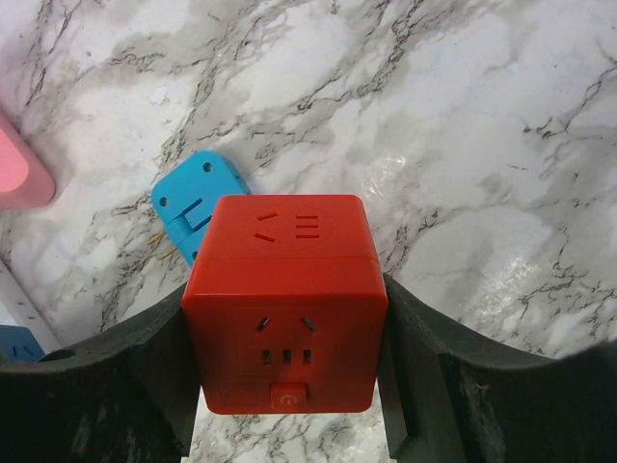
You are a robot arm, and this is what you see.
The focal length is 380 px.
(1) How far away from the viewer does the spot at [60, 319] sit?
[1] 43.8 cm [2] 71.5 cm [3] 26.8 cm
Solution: 3
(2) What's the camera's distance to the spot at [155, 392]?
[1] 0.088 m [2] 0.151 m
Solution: 1
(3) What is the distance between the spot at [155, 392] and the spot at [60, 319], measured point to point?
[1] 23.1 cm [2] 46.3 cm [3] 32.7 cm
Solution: 1
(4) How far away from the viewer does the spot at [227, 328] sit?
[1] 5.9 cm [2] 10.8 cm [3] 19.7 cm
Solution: 2
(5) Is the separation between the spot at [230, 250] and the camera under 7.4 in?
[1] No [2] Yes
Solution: 2
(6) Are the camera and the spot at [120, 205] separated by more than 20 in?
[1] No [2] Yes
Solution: 1
